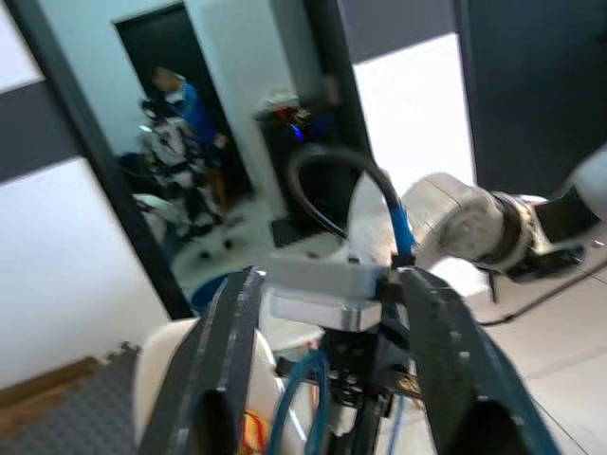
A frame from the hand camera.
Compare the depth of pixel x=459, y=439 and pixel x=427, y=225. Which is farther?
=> pixel x=427, y=225
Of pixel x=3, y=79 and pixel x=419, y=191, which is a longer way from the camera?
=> pixel x=3, y=79
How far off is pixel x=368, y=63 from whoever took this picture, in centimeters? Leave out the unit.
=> 105.9
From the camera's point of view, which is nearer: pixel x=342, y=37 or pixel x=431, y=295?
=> pixel x=431, y=295
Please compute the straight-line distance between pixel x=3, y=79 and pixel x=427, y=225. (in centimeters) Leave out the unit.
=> 109.2
